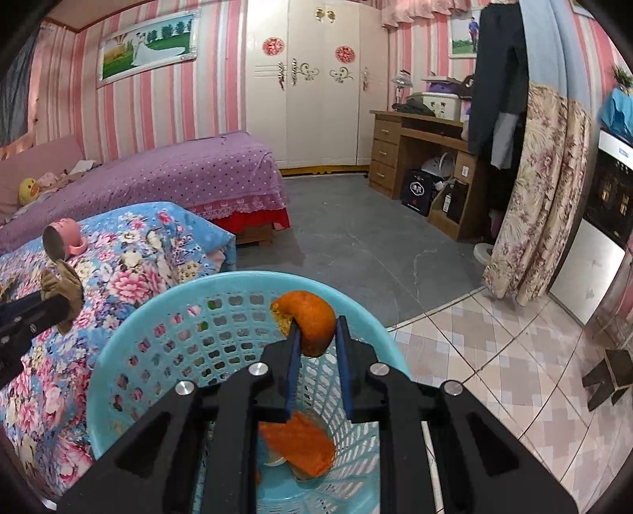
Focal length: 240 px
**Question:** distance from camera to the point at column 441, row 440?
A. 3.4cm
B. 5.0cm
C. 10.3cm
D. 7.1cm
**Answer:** B

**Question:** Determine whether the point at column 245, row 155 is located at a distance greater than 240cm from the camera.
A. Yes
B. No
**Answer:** B

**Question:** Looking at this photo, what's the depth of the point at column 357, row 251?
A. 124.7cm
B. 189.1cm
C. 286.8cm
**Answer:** A

